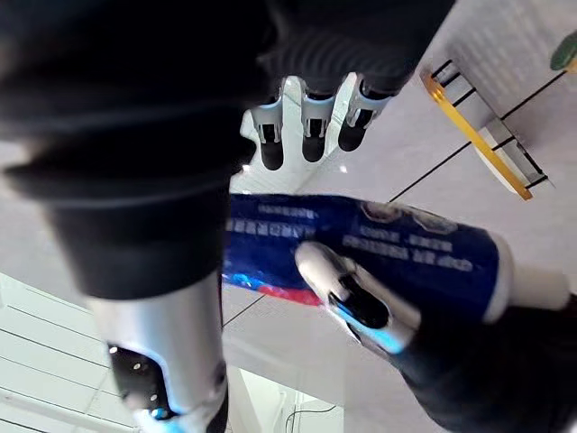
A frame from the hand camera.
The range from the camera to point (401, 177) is 0.640 metres.
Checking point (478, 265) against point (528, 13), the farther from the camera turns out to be point (528, 13).
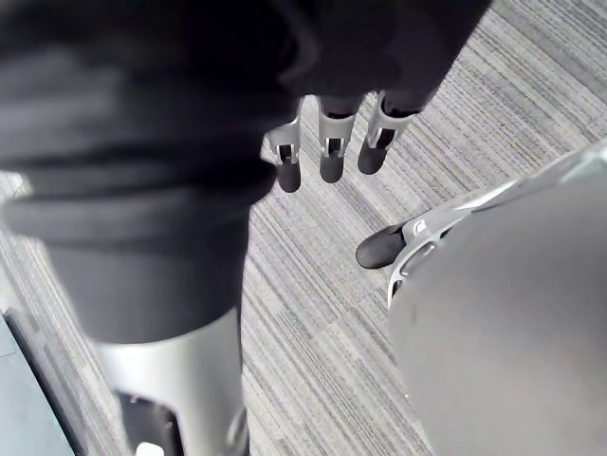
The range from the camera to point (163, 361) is 0.067 metres.
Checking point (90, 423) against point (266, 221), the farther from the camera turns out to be point (90, 423).
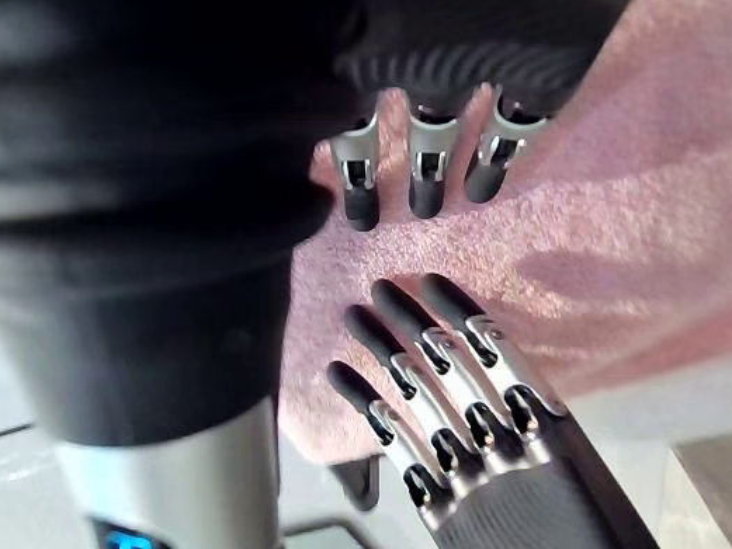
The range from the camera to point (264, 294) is 0.064 metres.
